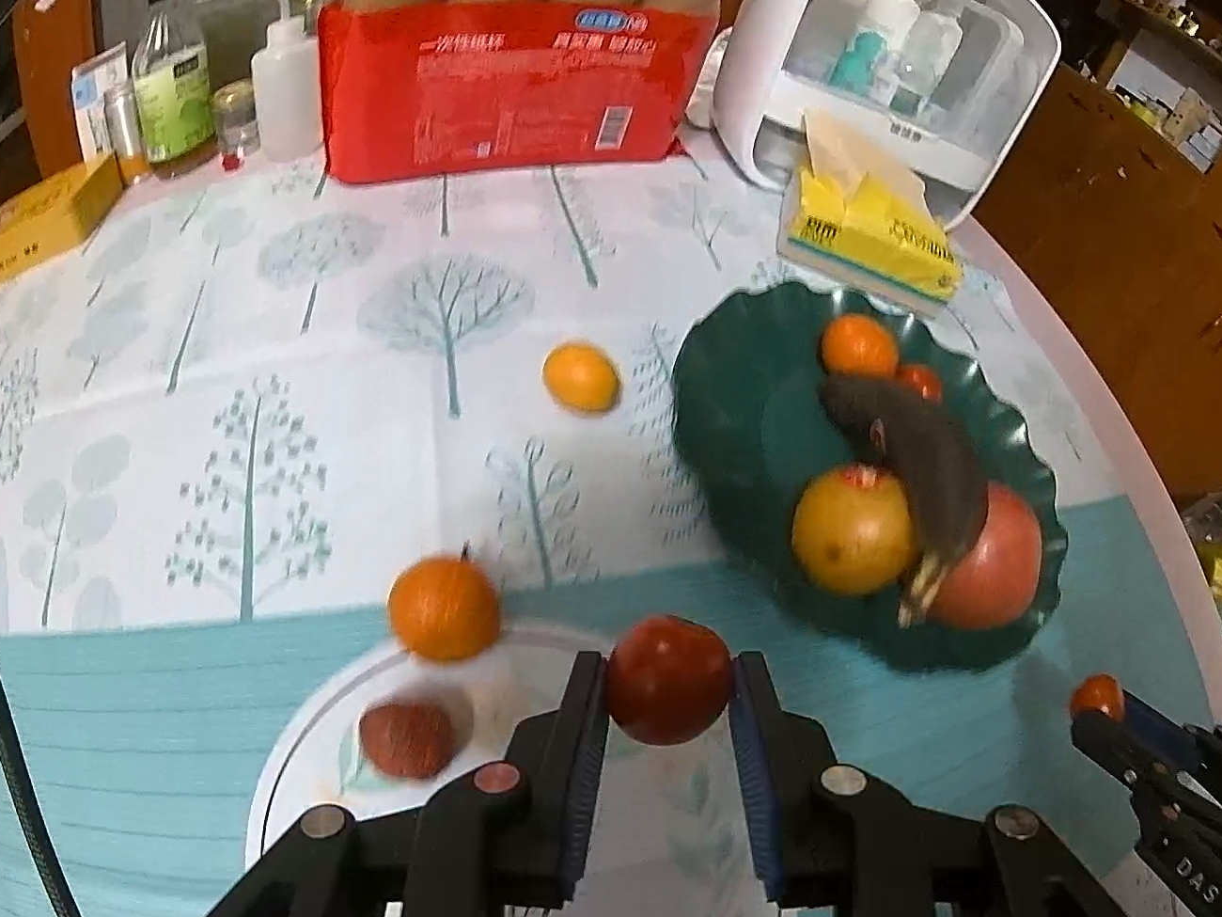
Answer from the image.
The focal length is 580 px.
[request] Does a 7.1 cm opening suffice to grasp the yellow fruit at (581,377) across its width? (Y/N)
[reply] Y
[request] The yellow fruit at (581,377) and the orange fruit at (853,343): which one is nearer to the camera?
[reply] the yellow fruit
